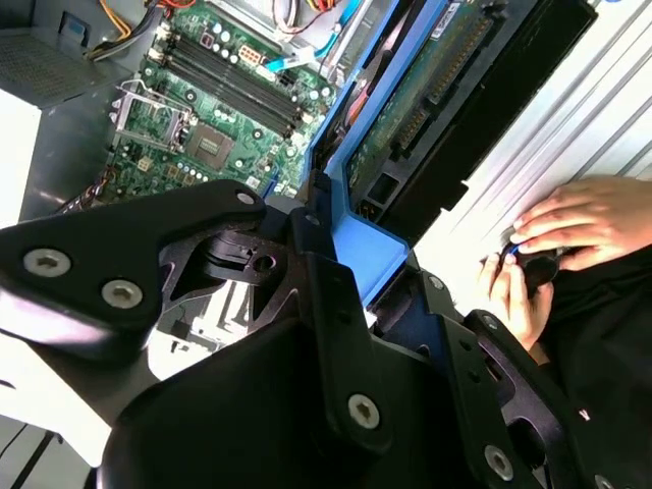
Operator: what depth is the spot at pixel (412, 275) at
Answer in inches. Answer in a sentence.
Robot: The distance between the lens and the spot at pixel (412, 275) is 5.3 in.
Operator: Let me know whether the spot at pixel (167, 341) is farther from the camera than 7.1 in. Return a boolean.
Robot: true
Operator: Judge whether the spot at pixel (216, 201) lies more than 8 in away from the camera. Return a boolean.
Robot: false
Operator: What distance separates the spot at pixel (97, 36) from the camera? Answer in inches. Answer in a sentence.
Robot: In this image, the depth of the spot at pixel (97, 36) is roughly 15.1 in.
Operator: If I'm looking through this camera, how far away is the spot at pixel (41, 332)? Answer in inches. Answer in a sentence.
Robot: The scene depth at the spot at pixel (41, 332) is 2.5 in.
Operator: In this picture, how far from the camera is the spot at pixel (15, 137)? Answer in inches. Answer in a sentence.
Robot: The spot at pixel (15, 137) has a depth from the camera of 11.1 in.
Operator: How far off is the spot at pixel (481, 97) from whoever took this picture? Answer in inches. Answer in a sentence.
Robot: The spot at pixel (481, 97) has a depth from the camera of 4.5 in.
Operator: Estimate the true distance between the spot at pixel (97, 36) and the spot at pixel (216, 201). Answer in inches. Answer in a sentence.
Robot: The actual distance between the spot at pixel (97, 36) and the spot at pixel (216, 201) is close to 15.3 in.
